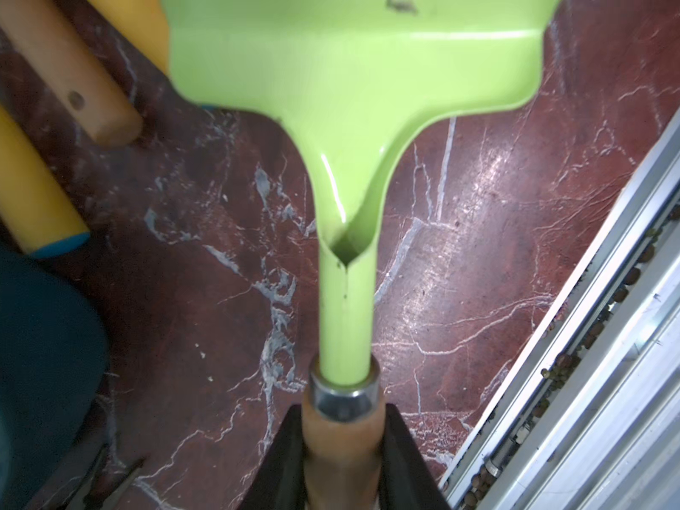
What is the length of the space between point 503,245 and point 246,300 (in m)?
0.144

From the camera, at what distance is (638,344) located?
16.5 centimetres

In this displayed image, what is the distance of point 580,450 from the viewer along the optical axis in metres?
0.179

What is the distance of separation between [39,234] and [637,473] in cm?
36.0

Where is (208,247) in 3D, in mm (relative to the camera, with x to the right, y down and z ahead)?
(-72, -4, 157)

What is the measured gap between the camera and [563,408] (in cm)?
17.8

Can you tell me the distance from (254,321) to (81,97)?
12.3 centimetres

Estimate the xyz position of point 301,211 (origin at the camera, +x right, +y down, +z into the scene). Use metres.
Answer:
(-0.020, -0.022, 0.151)

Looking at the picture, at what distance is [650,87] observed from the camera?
0.134m

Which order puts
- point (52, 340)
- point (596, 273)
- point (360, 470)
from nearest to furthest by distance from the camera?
point (360, 470), point (52, 340), point (596, 273)

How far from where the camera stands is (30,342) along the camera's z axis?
0.402ft

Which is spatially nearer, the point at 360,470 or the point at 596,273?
the point at 360,470

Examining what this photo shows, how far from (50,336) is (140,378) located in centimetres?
5.9

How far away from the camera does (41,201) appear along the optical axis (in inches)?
5.30

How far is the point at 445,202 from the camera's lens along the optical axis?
0.149 meters

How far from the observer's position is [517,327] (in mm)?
164

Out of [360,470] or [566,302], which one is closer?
[360,470]

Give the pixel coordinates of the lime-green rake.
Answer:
(353,88)
